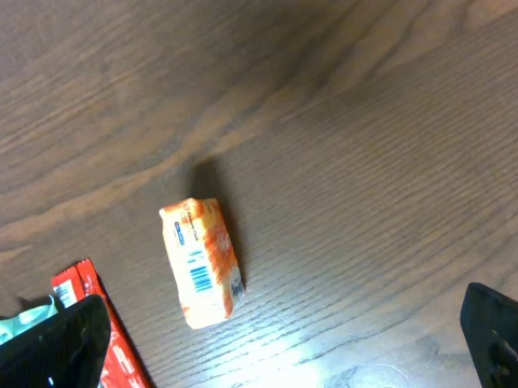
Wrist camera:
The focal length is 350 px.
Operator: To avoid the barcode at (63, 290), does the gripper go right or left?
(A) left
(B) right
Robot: B
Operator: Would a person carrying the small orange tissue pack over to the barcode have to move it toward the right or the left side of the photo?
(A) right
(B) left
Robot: B
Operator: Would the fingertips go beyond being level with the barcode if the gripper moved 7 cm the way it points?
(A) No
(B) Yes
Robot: A
